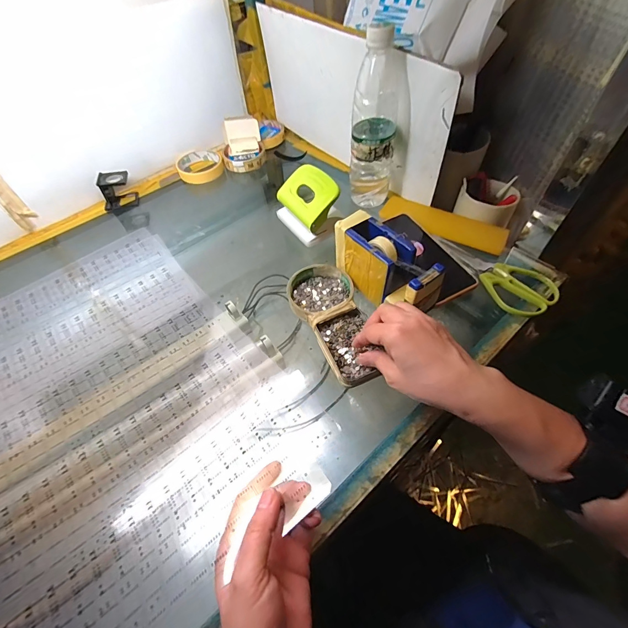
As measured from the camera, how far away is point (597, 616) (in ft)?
0.68

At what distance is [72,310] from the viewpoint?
45.7cm

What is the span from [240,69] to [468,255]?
22.81 inches

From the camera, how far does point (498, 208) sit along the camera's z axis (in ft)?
1.58

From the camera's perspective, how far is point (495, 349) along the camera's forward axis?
39.0 centimetres

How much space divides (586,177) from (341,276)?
0.971 feet

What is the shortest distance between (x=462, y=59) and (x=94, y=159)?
1.945ft

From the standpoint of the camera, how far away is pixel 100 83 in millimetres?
548

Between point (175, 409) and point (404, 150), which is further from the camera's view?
point (404, 150)

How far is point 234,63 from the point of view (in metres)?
0.64

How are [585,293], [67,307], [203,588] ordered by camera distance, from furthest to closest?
[585,293] > [67,307] > [203,588]

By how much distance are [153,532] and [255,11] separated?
779mm

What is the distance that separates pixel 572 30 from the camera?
0.38 metres

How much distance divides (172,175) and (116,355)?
408mm

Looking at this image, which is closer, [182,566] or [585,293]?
[182,566]

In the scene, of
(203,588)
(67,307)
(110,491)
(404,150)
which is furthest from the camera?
(404,150)

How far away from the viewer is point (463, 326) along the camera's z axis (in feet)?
1.99

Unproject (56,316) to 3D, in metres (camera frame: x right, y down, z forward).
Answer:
(-0.349, 0.003, 0.452)

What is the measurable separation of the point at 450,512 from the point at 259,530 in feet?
3.20

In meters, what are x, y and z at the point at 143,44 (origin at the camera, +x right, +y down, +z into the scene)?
(-0.285, -0.452, 0.559)

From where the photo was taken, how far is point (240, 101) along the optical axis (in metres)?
0.68

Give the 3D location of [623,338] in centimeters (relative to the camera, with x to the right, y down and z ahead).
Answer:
(141.5, 11.0, 152.6)

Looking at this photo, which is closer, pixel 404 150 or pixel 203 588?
pixel 203 588
